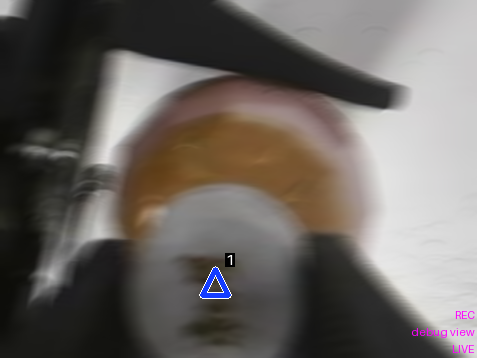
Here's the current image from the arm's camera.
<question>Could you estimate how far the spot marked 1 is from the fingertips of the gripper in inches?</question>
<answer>0.5 in.</answer>
